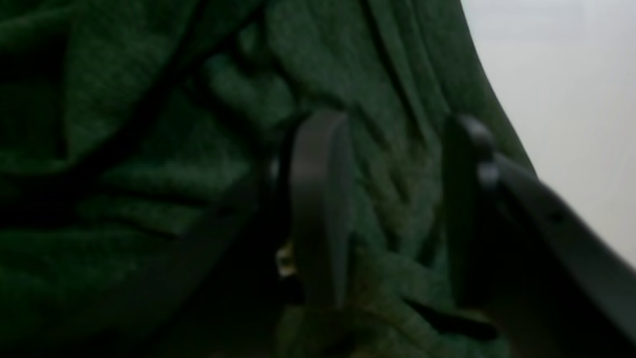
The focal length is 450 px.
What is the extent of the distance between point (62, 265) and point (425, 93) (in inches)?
5.97

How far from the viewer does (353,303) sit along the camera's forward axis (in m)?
0.16

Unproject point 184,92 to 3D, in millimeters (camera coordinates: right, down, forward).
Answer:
(-51, -34, 189)

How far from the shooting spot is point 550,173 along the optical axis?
17.7 centimetres

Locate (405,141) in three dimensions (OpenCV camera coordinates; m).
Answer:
(0.035, -0.015, 0.176)

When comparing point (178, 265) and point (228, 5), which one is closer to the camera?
point (178, 265)

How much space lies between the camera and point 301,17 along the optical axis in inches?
6.94

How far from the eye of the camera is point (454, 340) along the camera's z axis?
0.518ft

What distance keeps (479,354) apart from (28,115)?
187 mm

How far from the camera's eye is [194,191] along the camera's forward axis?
7.30 inches

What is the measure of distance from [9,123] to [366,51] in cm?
13.4

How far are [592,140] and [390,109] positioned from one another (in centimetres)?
8.7

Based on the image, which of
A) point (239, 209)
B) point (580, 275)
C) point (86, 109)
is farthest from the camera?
point (86, 109)

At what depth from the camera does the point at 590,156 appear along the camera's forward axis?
17.5 centimetres

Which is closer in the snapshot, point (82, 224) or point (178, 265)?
point (178, 265)

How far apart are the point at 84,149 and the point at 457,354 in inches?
5.67

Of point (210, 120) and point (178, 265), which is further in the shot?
point (210, 120)

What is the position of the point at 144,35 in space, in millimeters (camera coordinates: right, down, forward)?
(-56, -47, 158)

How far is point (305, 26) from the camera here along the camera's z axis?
17.6 cm

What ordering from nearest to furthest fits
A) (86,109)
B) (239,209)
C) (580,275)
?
(580,275) < (239,209) < (86,109)

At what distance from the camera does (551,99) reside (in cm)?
17.5

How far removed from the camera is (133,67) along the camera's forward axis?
159mm

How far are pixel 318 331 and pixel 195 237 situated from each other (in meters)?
0.10
